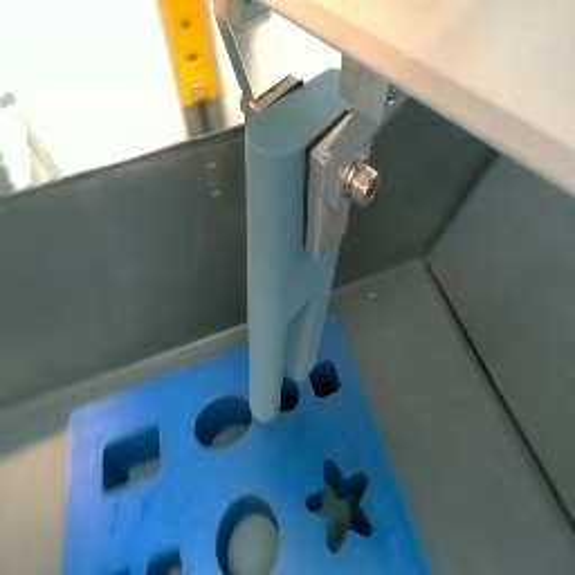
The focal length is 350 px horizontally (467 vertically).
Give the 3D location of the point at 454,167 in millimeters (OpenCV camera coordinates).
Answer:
(174, -90, 348)

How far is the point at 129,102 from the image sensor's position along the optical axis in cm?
48.5

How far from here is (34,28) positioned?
0.470 m

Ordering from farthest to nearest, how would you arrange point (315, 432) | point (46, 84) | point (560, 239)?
point (46, 84)
point (560, 239)
point (315, 432)

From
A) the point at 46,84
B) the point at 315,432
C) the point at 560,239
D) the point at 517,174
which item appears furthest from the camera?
the point at 46,84

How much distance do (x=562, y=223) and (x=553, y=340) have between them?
75 mm

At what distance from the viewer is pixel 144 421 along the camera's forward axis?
0.893 ft

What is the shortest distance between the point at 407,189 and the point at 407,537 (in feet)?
0.766

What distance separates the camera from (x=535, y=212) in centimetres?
31.1

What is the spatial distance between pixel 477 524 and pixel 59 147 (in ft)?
1.881

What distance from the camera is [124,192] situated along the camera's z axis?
27.7cm

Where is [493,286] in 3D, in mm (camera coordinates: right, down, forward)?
(203, -1, 333)

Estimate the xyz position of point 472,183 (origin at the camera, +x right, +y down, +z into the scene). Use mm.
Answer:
(200, -82, 362)

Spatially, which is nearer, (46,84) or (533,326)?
(533,326)

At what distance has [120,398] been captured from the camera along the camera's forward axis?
0.282m

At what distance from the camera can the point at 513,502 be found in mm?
282

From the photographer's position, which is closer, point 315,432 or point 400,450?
point 315,432

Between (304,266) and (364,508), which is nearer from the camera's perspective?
(304,266)

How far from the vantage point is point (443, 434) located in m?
0.309

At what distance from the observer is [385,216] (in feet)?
1.170

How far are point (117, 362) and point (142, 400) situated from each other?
3.28 inches

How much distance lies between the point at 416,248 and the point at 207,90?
0.252 meters

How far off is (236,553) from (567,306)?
1.006ft
